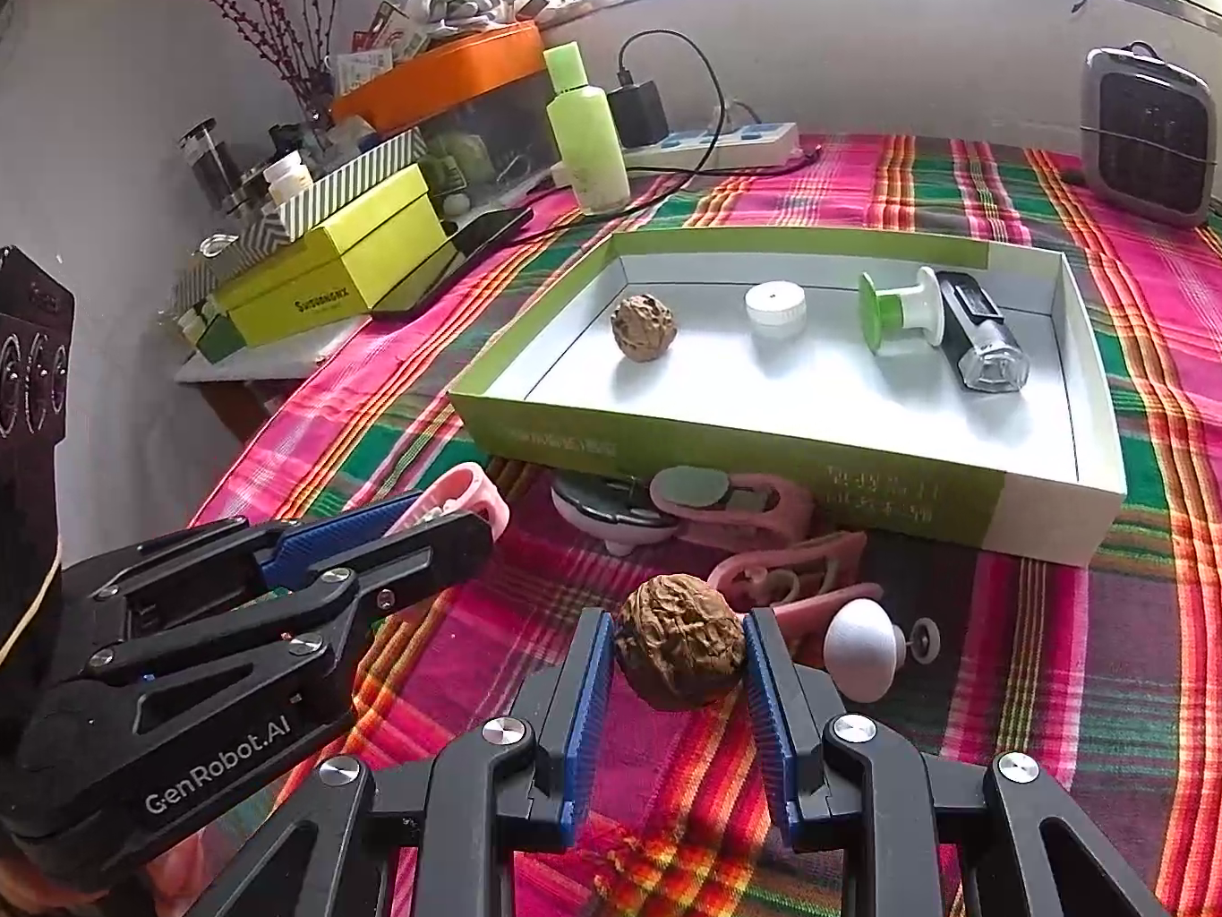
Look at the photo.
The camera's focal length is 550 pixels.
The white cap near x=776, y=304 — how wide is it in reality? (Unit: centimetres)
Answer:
Around 2.6 cm
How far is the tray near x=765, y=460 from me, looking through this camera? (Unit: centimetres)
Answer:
Around 15.9 cm
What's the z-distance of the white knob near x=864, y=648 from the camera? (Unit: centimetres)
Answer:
Around 12.3 cm
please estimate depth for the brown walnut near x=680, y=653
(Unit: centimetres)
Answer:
Around 10.6 cm
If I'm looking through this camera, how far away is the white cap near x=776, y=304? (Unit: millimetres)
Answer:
Around 227 mm
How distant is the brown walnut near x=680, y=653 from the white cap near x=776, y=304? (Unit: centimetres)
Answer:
Around 17.1 cm
